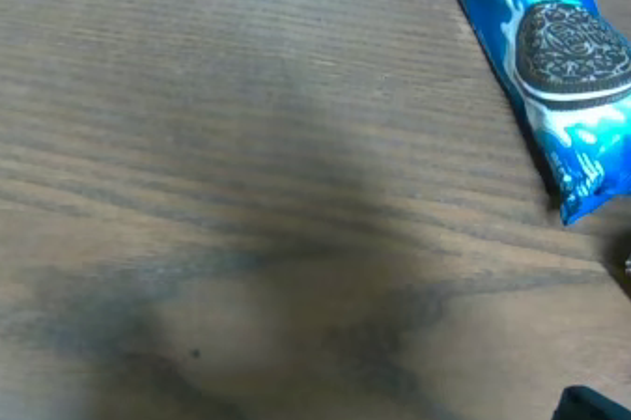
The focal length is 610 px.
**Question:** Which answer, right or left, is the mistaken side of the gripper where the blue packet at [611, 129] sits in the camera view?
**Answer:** Left.

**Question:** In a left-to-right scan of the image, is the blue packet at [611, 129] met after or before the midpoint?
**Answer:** After.

